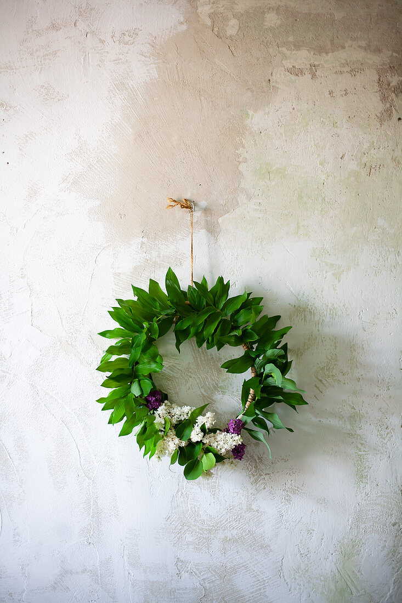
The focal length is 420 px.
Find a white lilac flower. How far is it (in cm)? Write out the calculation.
Pixel: (222, 441)
Edges: (202, 441), (241, 441)
Size in pixels = 241 − 202 = 39 px
Actual size ≈ 7.3 cm
Distance = focal length × actual size / size in pixels = 420 × 7.3 / 39 = 78.6 cm
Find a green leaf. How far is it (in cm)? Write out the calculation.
Pixel: (115, 333)
Edges: (97, 334), (132, 333)
Size in pixels = √((132 − 97)² + (334 − 333)²) = 35 px
Actual size ≈ 6.7 cm
Distance = focal length × actual size / size in pixels = 420 × 6.7 / 35 = 80.4 cm
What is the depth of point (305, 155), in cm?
86.9
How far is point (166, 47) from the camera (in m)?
0.867
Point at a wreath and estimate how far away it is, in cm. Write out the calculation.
Pixel: (210, 331)
Edges: (109, 312), (292, 431)
Size in pixels = √((292 − 109)² + (431 − 312)²) = 218 px
Actual size ≈ 41.3 cm
Distance = focal length × actual size / size in pixels = 420 × 41.3 / 218 = 79.6 cm
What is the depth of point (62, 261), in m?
0.883
